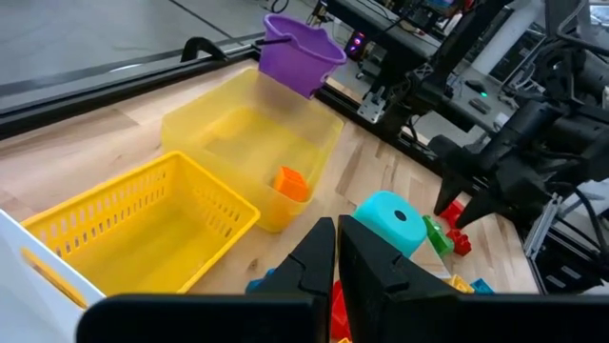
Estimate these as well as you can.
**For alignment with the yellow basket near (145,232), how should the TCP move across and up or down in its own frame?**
left by 17.1 cm / down by 10.1 cm

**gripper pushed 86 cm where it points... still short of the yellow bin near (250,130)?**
no

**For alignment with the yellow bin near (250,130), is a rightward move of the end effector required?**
no

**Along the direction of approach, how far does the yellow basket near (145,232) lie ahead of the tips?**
around 16.8 cm

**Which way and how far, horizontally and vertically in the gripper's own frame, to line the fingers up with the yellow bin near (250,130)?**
left by 10.5 cm / down by 5.0 cm

